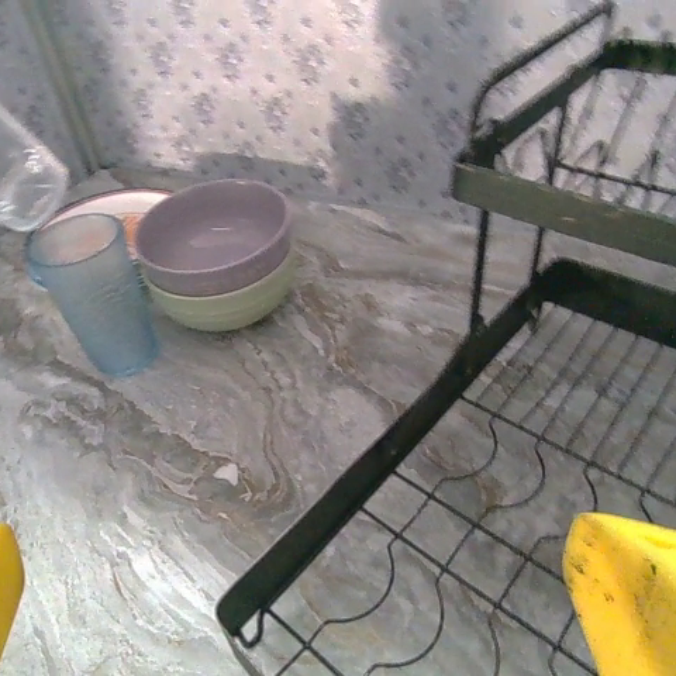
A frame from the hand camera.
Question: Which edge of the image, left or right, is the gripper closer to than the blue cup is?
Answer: Right.

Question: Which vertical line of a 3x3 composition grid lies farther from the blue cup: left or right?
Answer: Right.

